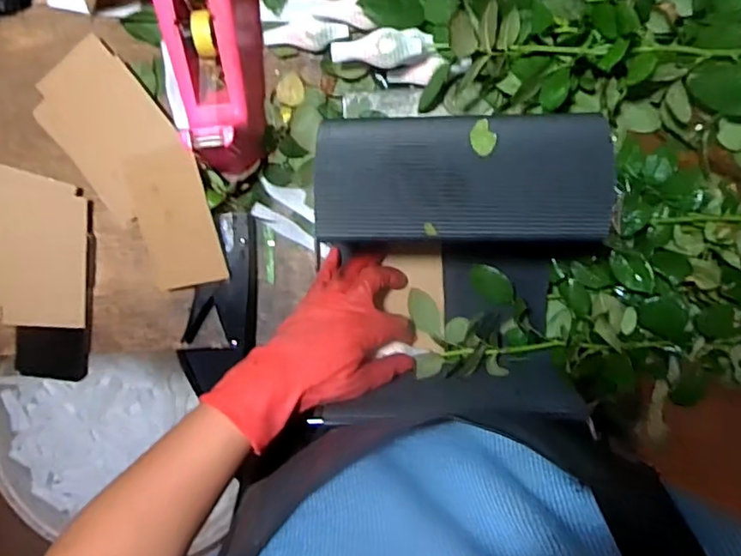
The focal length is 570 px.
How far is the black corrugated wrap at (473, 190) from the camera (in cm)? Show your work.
Opposite edges: (314, 179), (615, 177)
Real size ≈ 21.7 cm
Size in the image = √((615 − 314)² + (179 − 177)²) = 301 px
Distance from the camera = focal length × real size / size in the image = 570 × 21.7 / 301 = 41.1 cm
